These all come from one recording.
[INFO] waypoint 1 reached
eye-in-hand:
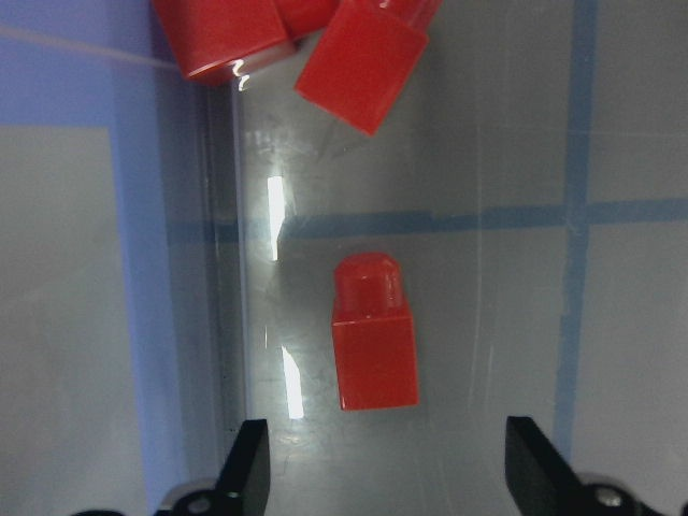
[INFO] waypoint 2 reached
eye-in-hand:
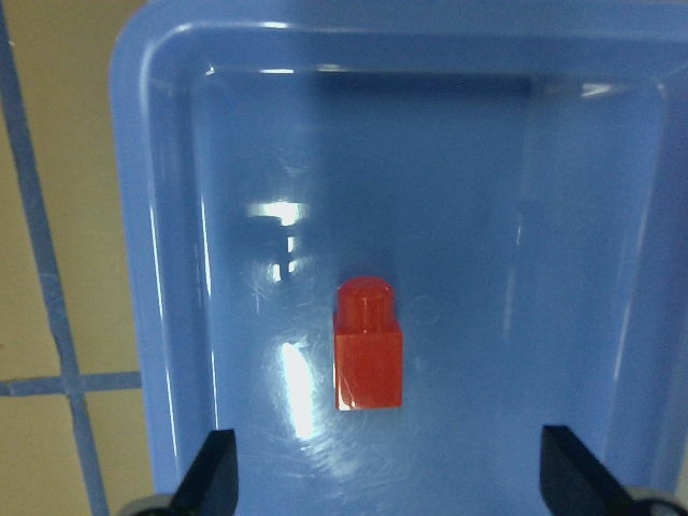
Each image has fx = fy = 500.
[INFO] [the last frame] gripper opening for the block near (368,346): 1.2 inches
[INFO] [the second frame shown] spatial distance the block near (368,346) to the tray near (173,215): 4.2 inches
